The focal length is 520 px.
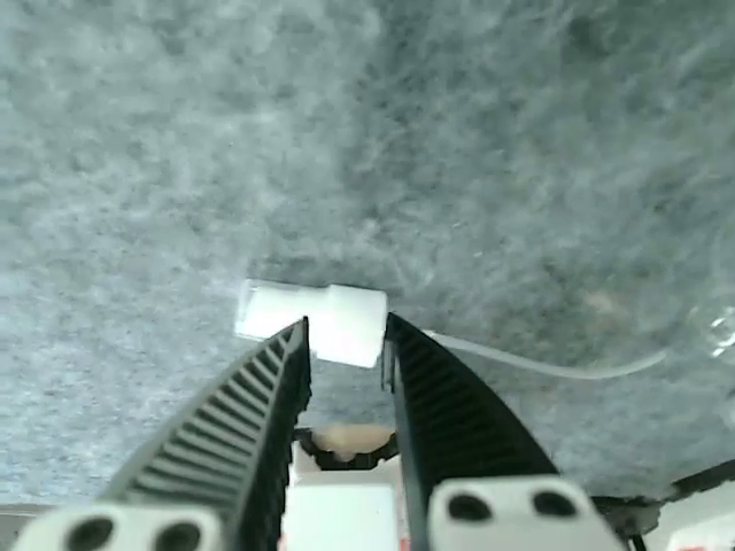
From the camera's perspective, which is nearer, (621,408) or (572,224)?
(572,224)

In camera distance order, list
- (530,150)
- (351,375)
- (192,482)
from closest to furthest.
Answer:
(192,482)
(530,150)
(351,375)

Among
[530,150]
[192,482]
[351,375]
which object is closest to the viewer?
[192,482]

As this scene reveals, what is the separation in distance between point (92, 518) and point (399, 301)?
102mm

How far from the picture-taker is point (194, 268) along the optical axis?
15.0cm

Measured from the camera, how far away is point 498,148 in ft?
0.38

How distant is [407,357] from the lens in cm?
11.6

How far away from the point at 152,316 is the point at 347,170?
0.09 m

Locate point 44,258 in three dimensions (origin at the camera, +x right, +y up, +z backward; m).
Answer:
(-0.090, 0.004, -0.150)

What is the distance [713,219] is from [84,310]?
17.9 centimetres

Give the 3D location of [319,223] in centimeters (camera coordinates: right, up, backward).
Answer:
(-1.1, 1.3, -13.5)

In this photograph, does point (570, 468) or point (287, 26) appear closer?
point (287, 26)

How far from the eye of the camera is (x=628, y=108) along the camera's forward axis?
107 mm

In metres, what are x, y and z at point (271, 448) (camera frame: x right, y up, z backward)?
(-0.016, -0.031, -0.094)

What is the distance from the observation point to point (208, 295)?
0.16m

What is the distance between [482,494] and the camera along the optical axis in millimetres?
75

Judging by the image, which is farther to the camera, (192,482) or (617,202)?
(617,202)

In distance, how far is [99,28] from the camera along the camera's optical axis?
10.0 centimetres

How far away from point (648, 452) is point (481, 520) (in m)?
0.20

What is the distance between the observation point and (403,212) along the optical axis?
5.17 inches

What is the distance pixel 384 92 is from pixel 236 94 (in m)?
0.03

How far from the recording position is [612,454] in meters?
0.23
